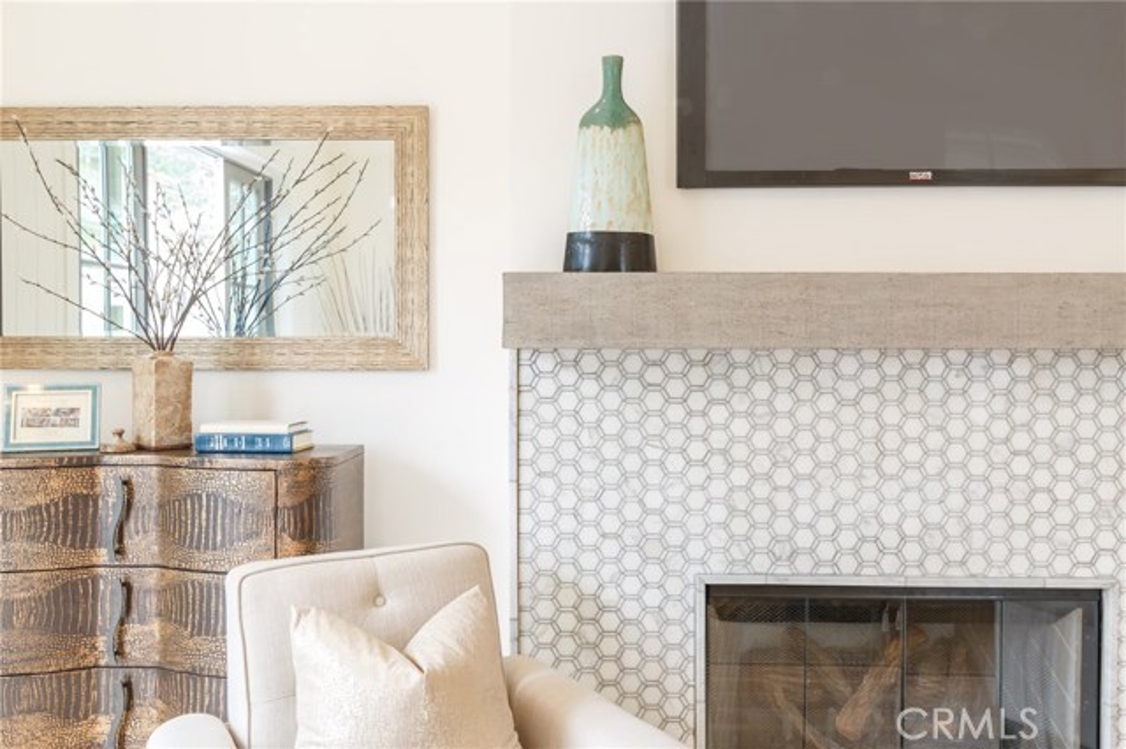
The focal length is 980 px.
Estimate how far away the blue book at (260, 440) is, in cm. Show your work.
Opposite edges: (193, 444), (312, 441)
True size ≈ 27.2 cm
Size in pixels = √((312 - 193)² + (444 - 441)²) = 119 px
Distance from the camera = focal length × true size / size in pixels = 980 × 27.2 / 119 = 224.0 cm
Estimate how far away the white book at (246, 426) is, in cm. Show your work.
Opposite edges: (198, 427), (310, 427)
True size ≈ 25.8 cm
Size in pixels = 310 - 198 = 112 px
Distance from the camera = focal length × true size / size in pixels = 980 × 25.8 / 112 = 225.8 cm
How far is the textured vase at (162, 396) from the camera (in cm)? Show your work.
Opposite edges: (163, 353), (163, 449)
True size ≈ 22.9 cm
Size in pixels = 449 - 353 = 96 px
Distance from the camera = focal length × true size / size in pixels = 980 × 22.9 / 96 = 233.8 cm
